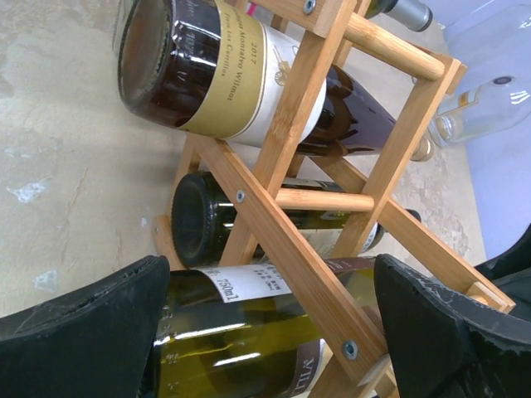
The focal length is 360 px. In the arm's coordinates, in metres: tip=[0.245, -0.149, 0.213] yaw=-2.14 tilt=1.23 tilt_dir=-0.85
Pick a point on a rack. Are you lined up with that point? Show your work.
Rack: pixel (338, 29)
Going straight down, the gripper lands at: (230, 269)
Gap right in the picture ≈ 0.013 m
Gap up in the picture ≈ 0.103 m
Picture right, in the arm's axes = (cos(yaw), sin(yaw)) = (cos(-2.14), sin(-2.14)) = (-0.539, -0.842)
Picture up, in the arm's axes = (-sin(yaw), cos(yaw)) = (0.842, -0.539)
Move = gap right * picture right + gap up * picture up = 0.013 * (-0.539, -0.842) + 0.103 * (0.842, -0.539) = (0.080, -0.066) m
New position = tip + move = (0.245, -0.149) + (0.080, -0.066) = (0.325, -0.215) m
Distance to move = sqrt(0.080^2 + (-0.066)^2) = 0.104 m
Lined up (within 0.02 m)? 0.104 >= 0.02, so no
